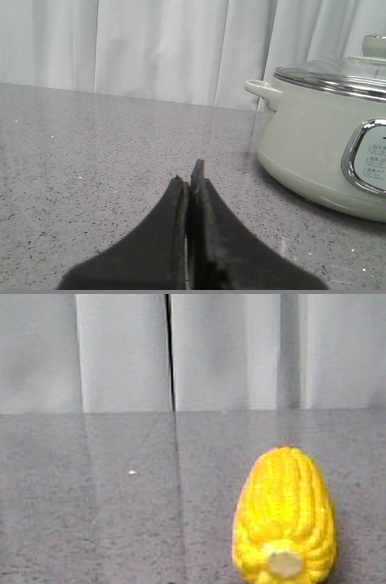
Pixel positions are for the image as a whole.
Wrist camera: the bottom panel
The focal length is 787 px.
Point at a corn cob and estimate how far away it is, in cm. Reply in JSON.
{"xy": [284, 519], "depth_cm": 37.4}
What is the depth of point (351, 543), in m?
0.45
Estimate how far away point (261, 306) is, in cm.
73.5
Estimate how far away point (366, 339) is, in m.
0.74
